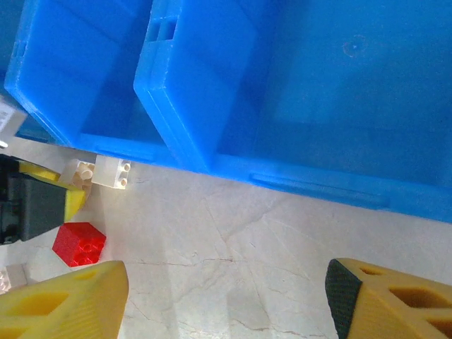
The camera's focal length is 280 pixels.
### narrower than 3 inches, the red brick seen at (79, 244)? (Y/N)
Y

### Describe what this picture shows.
Blue plastic bins sit on a pale, veined surface, with a red brick, some whitish bricks and a black and yellow object at the left, and two yellow-orange gripper fingers at the bottom.

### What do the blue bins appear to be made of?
Plastic

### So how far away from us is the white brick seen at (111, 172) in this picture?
Around 11.4 inches

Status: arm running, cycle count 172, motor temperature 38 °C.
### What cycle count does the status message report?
172 cycles

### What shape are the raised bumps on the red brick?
The bumps on the red brick are round, like short cylinders.

